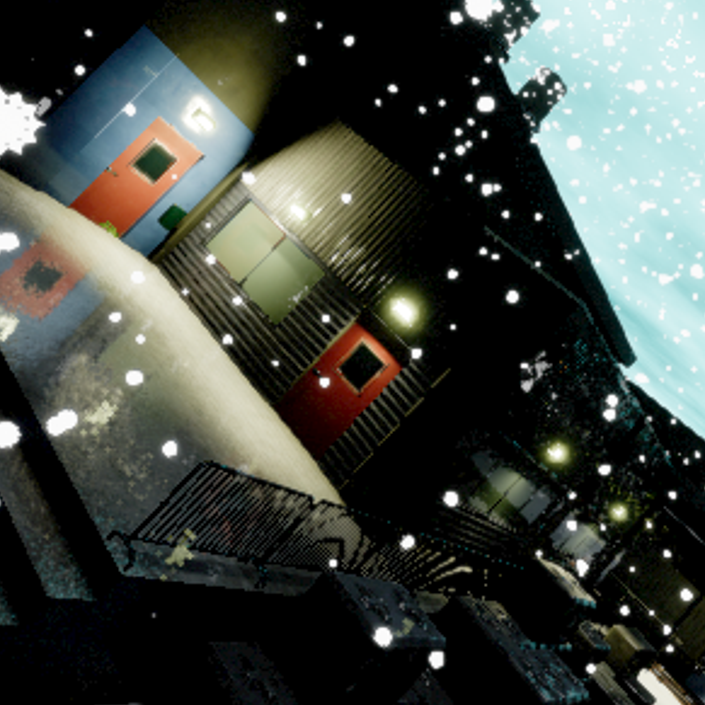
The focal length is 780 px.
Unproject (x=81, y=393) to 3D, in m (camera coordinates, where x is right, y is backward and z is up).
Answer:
(-2.83, -8.84, -0.36)

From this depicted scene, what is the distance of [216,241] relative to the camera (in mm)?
17014

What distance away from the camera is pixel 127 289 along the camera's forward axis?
13891 millimetres

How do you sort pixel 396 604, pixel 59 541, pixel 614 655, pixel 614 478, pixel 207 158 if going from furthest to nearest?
pixel 614 655 → pixel 614 478 → pixel 207 158 → pixel 396 604 → pixel 59 541

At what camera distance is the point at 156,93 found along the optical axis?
14867mm

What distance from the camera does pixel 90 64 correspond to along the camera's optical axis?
1375 centimetres

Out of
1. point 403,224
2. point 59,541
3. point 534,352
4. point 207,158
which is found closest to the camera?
point 59,541

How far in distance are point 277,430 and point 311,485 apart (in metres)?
1.56

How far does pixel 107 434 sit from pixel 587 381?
994 centimetres

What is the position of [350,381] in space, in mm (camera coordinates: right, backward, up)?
(27, -14330, -429)

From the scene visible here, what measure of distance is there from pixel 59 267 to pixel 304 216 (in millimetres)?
5294

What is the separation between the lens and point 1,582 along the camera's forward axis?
647 cm

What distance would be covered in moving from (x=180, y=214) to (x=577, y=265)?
1677 centimetres

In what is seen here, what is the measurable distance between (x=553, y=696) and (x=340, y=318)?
707 centimetres

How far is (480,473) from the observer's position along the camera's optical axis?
15.1 meters

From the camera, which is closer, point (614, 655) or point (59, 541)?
point (59, 541)

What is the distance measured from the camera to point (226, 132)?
16.3 metres

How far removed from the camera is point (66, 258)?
12.6 metres

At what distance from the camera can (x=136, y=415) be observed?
954cm

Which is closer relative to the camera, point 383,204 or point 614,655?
point 383,204

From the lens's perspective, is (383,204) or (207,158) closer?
(383,204)

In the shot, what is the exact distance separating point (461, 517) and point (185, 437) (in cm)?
710

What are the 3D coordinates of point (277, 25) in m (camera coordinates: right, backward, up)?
(-1.51, -15.32, 6.72)
